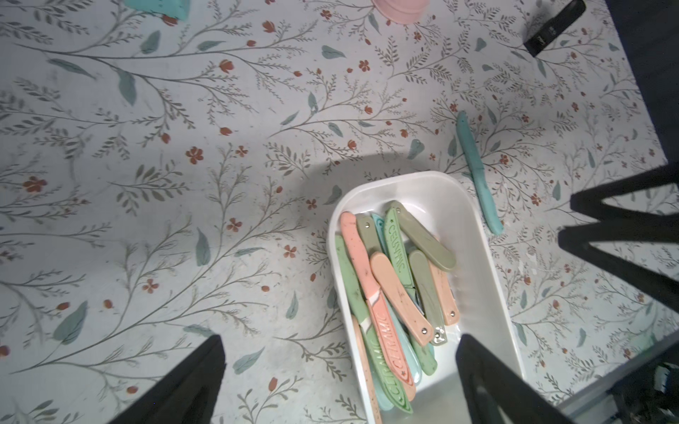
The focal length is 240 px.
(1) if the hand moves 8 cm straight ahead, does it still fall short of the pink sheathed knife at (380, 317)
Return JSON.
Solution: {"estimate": true}
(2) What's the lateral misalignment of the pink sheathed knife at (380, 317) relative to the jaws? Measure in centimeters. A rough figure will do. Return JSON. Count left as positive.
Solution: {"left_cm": -4}
